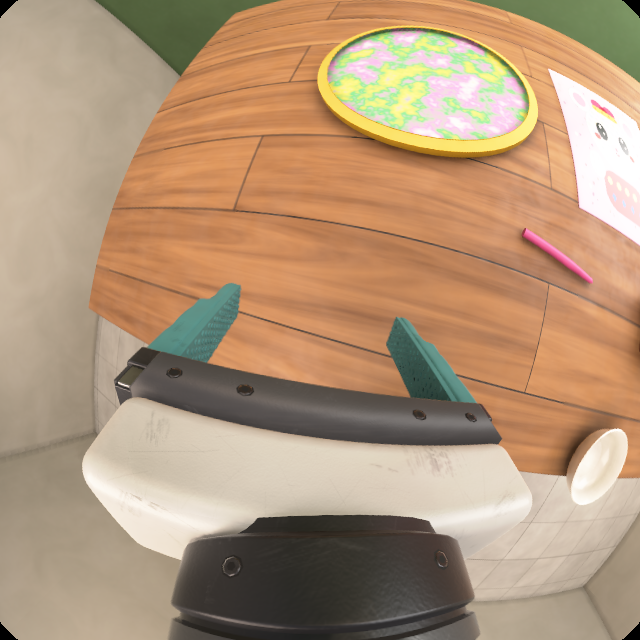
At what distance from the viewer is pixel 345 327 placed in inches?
12.15

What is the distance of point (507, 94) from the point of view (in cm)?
23.3

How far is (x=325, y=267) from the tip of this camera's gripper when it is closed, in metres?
0.145

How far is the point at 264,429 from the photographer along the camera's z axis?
0.187 ft

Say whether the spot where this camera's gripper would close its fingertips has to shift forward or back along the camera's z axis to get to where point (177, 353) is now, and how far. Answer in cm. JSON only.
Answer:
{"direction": "back", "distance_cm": 9.6}

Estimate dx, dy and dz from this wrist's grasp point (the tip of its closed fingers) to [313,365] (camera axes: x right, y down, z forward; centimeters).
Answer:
(-0.6, 5.8, 13.2)

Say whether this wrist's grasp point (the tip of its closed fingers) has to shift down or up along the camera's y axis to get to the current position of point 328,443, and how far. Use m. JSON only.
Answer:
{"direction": "down", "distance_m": 0.031}

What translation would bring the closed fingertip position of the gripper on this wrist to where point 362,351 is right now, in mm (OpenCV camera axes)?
(51, 39, 117)

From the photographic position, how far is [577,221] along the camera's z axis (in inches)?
8.86

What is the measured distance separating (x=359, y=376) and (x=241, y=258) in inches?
8.67

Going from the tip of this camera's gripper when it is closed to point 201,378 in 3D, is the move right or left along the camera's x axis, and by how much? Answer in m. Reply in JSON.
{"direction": "left", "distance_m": 0.030}

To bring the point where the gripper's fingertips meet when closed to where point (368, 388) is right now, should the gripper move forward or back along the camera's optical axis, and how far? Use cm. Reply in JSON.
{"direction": "forward", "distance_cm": 11.4}

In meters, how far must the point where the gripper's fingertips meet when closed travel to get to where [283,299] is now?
0.152

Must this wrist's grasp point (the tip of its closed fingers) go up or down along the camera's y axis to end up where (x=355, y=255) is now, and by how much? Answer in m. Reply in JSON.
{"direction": "up", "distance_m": 0.074}

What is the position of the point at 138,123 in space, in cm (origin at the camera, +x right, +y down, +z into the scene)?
(-135.7, -146.9, 126.1)

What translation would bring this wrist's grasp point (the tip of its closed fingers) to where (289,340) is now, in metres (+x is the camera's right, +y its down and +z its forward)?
(-0.036, 0.028, 0.141)

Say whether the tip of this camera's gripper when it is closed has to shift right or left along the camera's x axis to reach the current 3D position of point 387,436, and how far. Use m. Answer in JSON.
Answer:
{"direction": "right", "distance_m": 0.019}

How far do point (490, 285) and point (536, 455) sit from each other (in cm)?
23.8

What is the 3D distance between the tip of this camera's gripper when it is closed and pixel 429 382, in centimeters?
9.2

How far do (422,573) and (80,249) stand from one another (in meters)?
2.119
